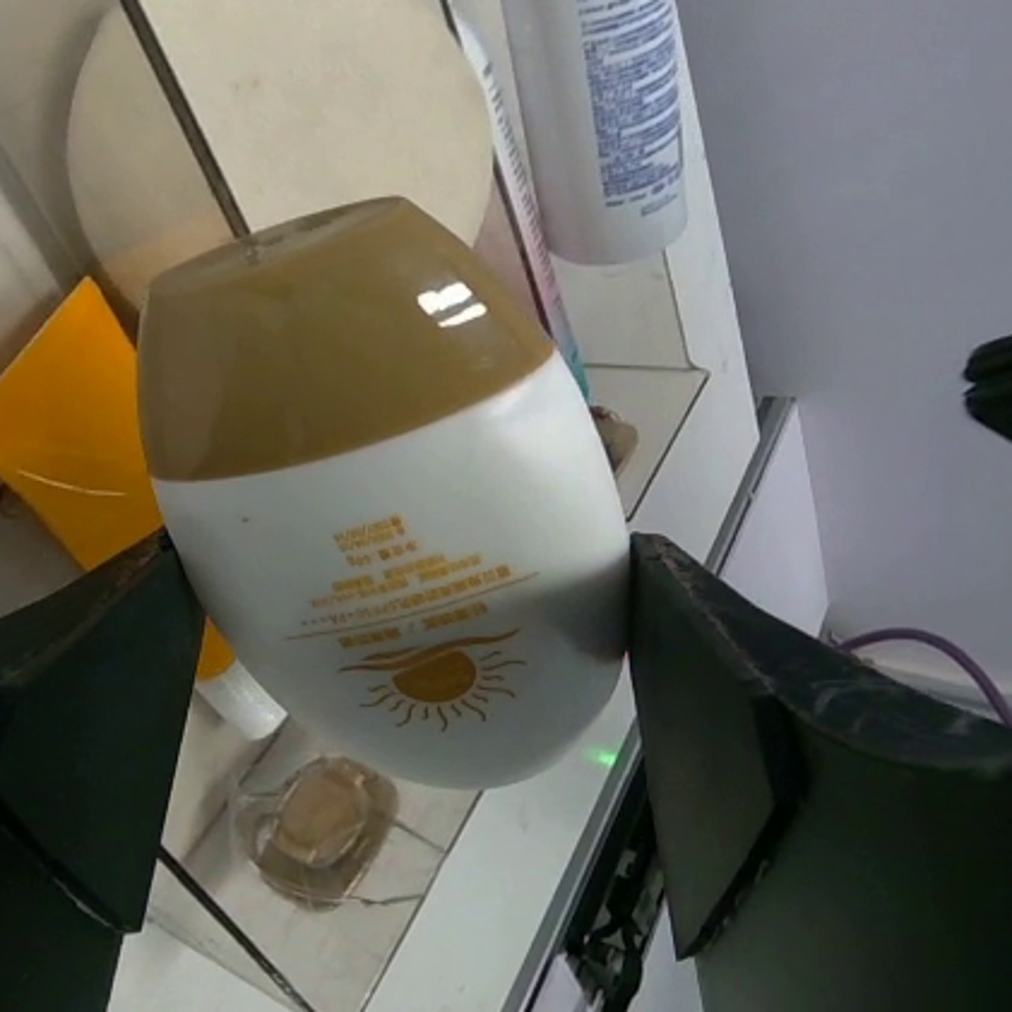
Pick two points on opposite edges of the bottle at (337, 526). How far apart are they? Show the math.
Real size ≈ 5.7 cm
Opposite edges: (195, 584), (592, 423)
Size in pixels = √((592 − 195)² + (584 − 423)²) = 428 px
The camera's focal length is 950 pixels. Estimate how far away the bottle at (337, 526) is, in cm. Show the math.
Depth = focal length × real size ÷ size in pixels = 950 × 5.7 ÷ 428 = 12.7 cm
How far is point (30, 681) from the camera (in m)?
0.09
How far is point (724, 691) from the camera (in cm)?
8.6
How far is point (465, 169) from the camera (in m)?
0.21
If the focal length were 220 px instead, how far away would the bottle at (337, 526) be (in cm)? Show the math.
Depth = focal length × real size ÷ size in pixels = 220 × 5.7 ÷ 428 = 2.9 cm
